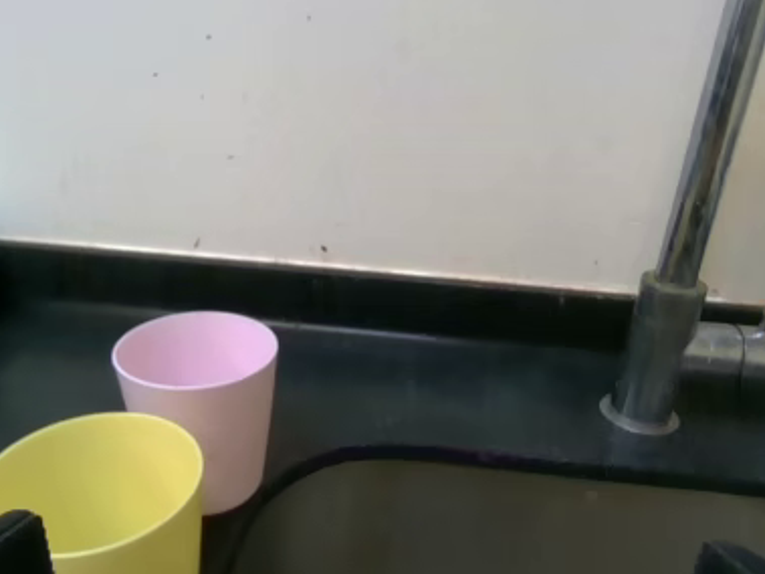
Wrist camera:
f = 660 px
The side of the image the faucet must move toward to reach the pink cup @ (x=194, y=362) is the left.
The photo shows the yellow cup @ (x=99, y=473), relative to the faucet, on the left.
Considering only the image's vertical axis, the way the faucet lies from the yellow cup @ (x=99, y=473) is up.
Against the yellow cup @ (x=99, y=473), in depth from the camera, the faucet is farther.
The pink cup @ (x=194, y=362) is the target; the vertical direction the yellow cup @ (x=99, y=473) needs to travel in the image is up.
